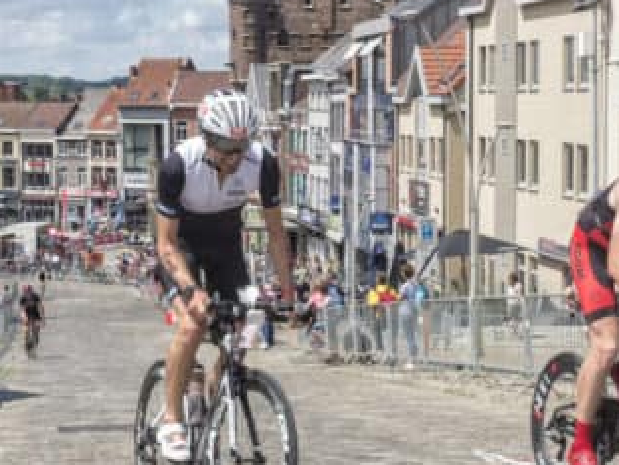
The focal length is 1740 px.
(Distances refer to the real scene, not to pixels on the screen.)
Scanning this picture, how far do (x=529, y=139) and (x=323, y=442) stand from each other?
36685mm

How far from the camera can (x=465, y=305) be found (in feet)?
78.2

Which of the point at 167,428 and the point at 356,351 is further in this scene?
the point at 356,351

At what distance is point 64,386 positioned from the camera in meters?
24.5

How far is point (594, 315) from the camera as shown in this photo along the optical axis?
7501 mm

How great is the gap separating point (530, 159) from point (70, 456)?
37546 mm

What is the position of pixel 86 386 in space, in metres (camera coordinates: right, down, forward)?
(-3.07, 2.12, 24.01)

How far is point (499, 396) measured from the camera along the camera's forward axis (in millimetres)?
18603

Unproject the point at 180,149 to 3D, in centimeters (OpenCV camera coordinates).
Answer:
(-52, -34, 701)

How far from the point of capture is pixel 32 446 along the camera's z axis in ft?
39.7

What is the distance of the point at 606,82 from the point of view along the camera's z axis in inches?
1520

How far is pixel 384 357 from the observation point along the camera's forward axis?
29.5 meters

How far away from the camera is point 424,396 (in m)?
18.7

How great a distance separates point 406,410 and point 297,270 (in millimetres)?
64071

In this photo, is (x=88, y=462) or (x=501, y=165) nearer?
(x=88, y=462)

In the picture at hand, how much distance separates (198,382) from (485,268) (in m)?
44.6

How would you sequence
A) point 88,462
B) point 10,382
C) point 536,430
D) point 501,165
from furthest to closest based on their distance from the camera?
point 501,165 > point 10,382 > point 88,462 > point 536,430

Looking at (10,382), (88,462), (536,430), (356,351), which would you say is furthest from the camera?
(356,351)

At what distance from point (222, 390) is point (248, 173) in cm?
88

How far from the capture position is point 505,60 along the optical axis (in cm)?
4958

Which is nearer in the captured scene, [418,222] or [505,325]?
[505,325]

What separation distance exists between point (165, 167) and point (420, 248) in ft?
191

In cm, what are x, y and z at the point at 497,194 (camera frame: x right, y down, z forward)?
(555, -111, 5115)
